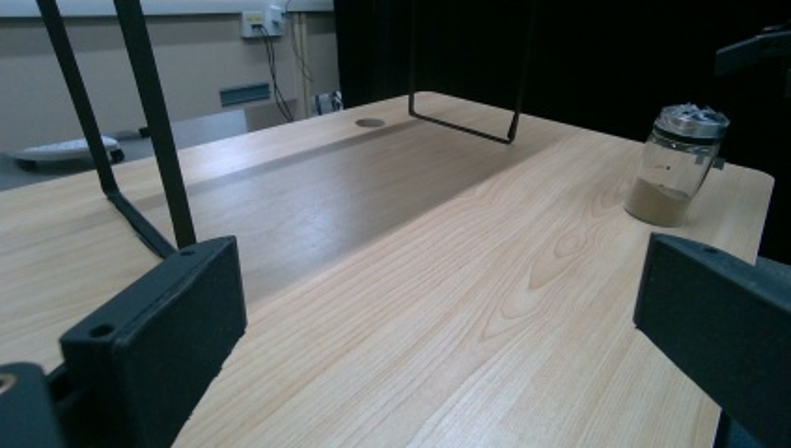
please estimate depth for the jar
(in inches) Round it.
Roughly 15 inches from the viewpoint.
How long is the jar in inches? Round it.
around 4 inches
